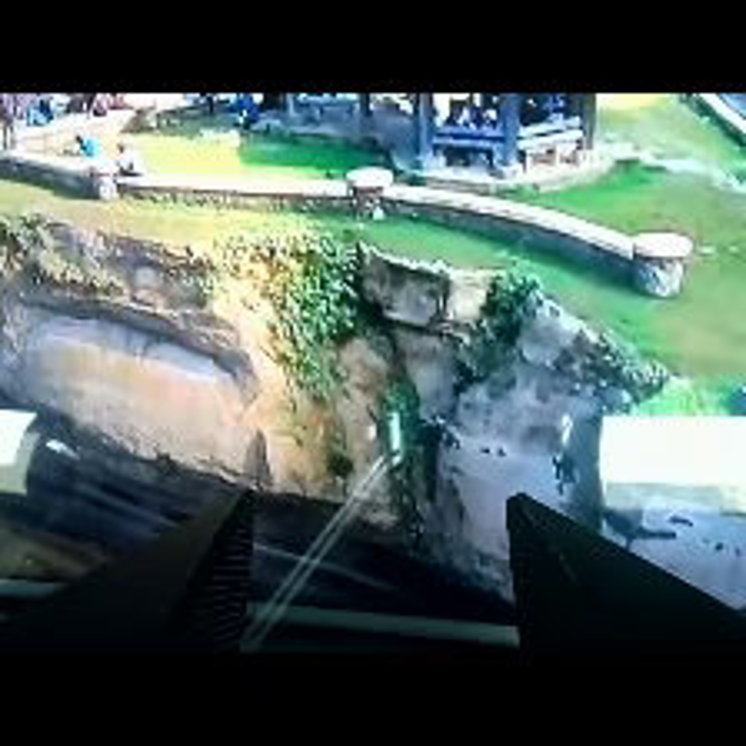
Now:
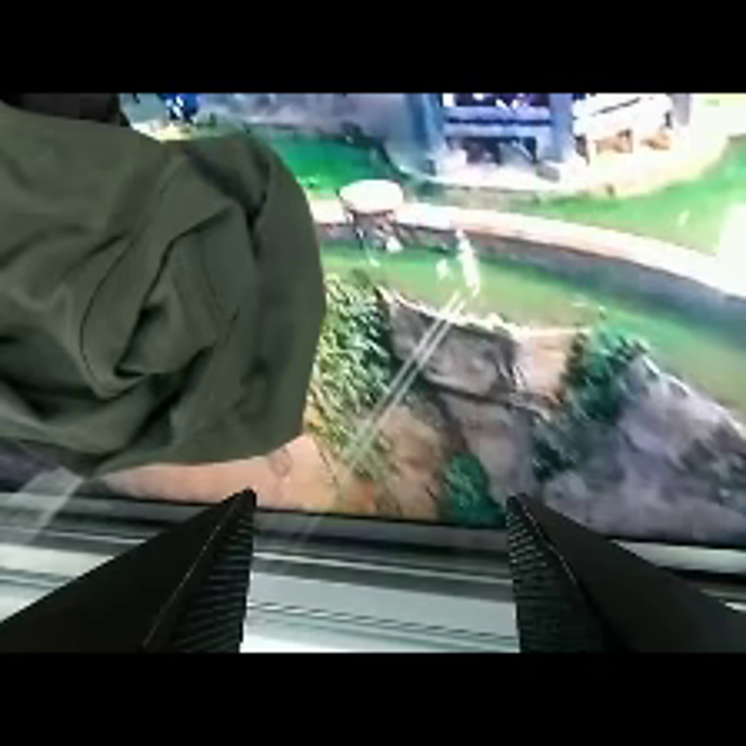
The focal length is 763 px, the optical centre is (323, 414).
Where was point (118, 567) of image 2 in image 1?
on the gripper
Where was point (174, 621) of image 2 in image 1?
on the gripper
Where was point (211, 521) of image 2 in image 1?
on the gripper
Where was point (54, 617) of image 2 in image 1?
on the gripper
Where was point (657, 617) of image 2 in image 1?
on the gripper
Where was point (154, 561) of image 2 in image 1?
on the gripper
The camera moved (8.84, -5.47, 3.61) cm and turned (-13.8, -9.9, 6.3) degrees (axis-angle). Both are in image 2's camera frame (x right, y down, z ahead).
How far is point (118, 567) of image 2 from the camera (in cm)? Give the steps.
In image 1: it moves with the camera, so can't triangulate
Depth by eye ~ 13.0 cm
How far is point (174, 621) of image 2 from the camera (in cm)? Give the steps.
In image 1: it moves with the camera, so can't triangulate
Depth by eye ~ 12.9 cm
